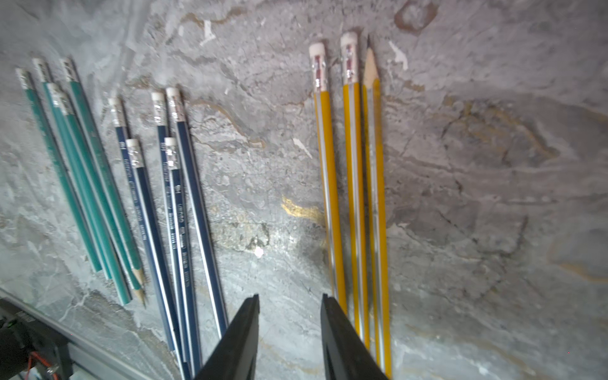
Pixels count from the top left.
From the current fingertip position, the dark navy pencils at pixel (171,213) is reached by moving 9 centimeters left, 1 centimeter up and 6 centimeters forward.
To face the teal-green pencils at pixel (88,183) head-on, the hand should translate 18 centimeters left and 1 centimeter up.
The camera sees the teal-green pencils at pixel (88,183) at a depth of 18 centimeters.
